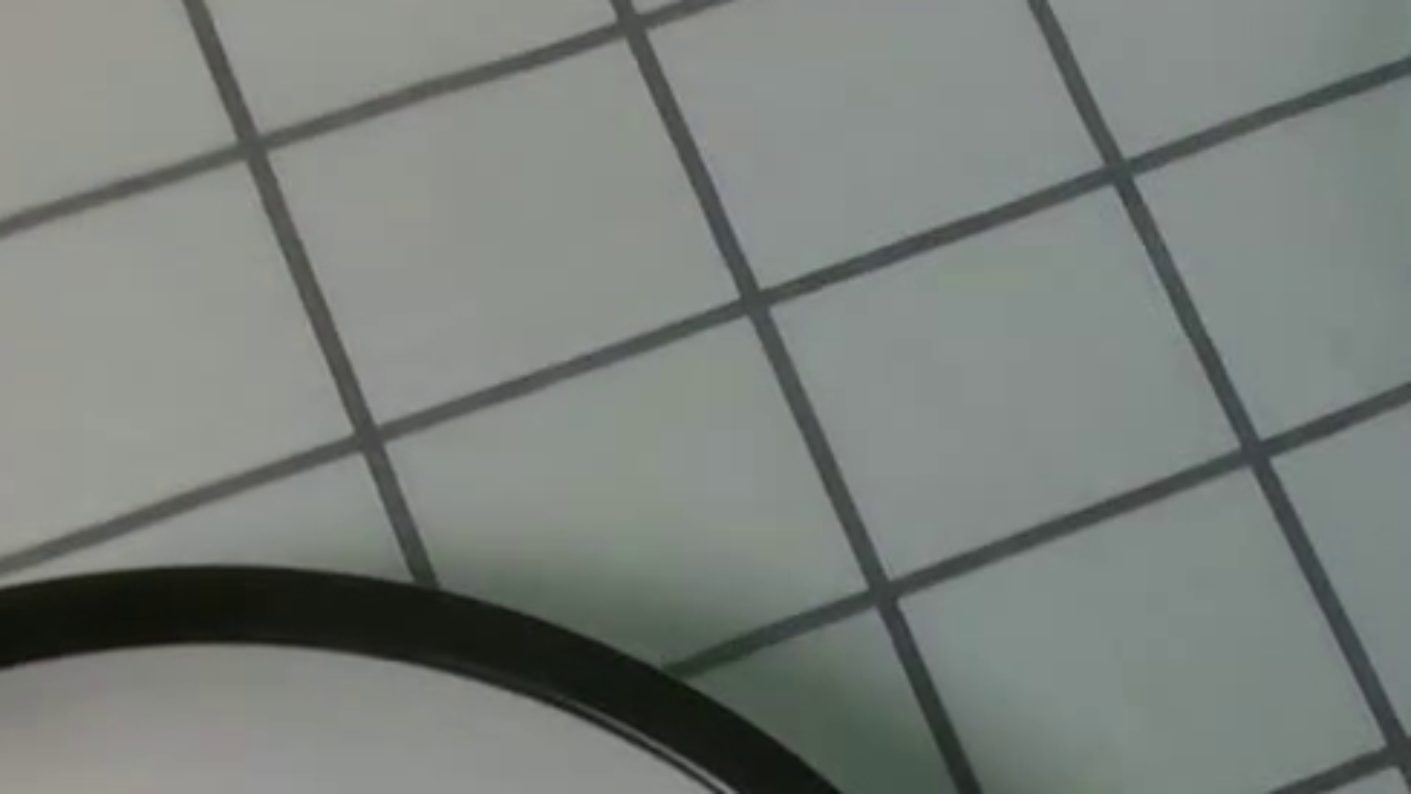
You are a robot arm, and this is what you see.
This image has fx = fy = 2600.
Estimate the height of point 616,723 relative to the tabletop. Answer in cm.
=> roughly 2.2cm
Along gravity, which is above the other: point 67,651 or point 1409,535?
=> point 67,651
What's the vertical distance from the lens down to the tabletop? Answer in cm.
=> roughly 27.8cm
